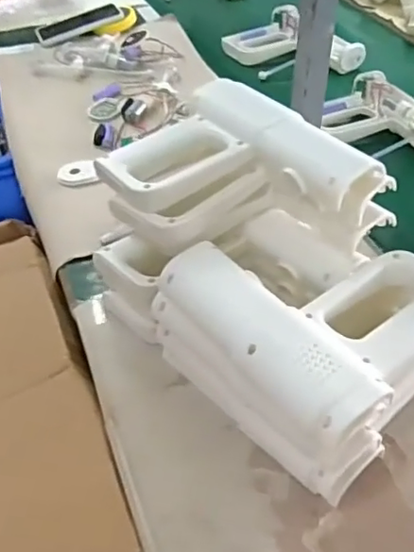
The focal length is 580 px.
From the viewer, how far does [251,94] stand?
1.815 ft

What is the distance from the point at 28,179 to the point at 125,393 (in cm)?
39.8

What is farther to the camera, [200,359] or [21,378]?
[21,378]

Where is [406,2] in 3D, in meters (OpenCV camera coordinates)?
(0.408, -0.559, 1.116)

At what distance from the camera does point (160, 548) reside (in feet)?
1.498

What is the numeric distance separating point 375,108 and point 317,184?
466 mm

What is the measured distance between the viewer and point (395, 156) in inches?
32.27

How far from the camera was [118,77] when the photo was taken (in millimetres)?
987

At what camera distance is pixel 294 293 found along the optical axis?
562mm

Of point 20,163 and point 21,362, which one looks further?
point 20,163

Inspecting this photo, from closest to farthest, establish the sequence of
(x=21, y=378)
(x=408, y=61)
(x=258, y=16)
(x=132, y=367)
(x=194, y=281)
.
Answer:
(x=194, y=281)
(x=132, y=367)
(x=21, y=378)
(x=408, y=61)
(x=258, y=16)

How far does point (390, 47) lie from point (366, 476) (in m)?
0.919

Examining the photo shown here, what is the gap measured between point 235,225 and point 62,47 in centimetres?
67.7

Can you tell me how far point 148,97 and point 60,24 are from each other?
40.2 cm

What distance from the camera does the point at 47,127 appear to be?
89.6cm

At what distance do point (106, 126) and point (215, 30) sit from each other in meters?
0.527

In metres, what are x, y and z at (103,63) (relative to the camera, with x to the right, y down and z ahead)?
(-0.181, -0.374, 1.001)

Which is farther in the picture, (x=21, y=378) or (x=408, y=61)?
(x=408, y=61)

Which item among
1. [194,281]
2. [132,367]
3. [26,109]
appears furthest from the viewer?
[26,109]

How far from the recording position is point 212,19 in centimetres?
125.5

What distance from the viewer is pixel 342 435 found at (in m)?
0.395

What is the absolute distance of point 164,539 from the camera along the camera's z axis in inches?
18.00

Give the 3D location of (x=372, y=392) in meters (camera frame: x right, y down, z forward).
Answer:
(0.115, 0.080, 0.402)
